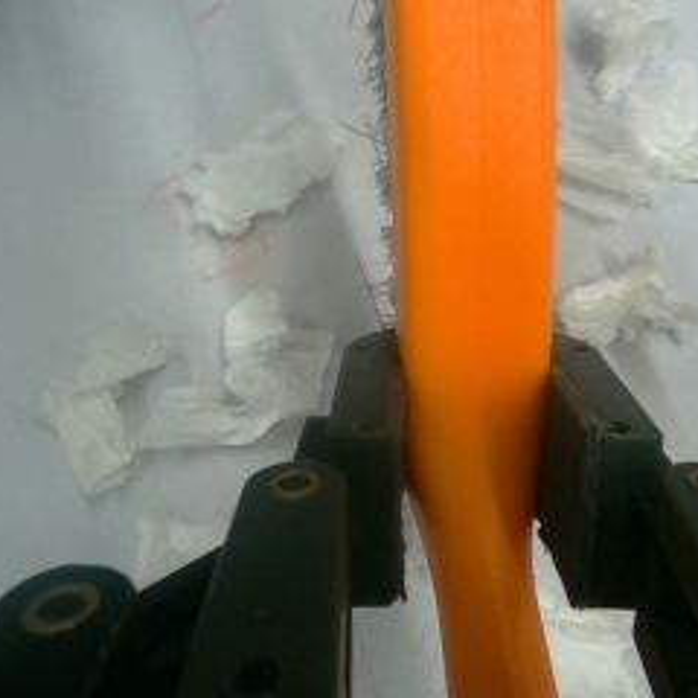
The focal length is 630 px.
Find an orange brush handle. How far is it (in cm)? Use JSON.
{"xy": [472, 47], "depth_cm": 8.0}
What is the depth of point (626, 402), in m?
0.08
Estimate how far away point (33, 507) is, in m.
0.18
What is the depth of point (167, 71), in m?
0.24
